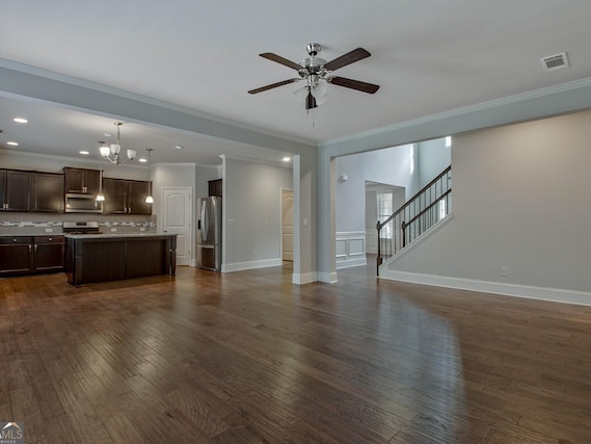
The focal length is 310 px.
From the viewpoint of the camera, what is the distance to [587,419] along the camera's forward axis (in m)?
1.81

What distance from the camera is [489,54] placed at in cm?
296

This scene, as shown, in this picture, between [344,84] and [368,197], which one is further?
[368,197]

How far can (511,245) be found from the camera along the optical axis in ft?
16.3

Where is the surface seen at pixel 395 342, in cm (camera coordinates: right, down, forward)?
(94, 114, 297)

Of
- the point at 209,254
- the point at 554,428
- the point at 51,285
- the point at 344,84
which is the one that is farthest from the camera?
the point at 209,254

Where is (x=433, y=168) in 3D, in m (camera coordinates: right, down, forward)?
(4.47, -1.71, 10.19)

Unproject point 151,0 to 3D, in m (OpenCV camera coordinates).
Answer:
(-1.03, -1.58, 2.21)

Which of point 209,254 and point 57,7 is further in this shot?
point 209,254

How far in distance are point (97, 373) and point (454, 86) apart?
4481 millimetres

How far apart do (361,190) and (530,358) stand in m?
6.05

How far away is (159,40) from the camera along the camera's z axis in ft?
8.84

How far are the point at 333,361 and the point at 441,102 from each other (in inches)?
138

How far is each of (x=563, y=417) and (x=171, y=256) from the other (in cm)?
643

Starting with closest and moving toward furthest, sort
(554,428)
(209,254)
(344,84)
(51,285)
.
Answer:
(554,428), (344,84), (51,285), (209,254)

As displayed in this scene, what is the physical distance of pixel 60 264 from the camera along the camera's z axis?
22.7 ft

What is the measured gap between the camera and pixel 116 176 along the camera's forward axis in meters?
8.23

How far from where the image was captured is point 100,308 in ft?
13.5

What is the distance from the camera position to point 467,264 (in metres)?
5.38

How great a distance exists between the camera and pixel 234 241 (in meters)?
7.52

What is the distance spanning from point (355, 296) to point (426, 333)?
1655 mm

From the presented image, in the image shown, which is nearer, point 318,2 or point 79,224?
point 318,2

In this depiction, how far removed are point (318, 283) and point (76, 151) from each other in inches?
239
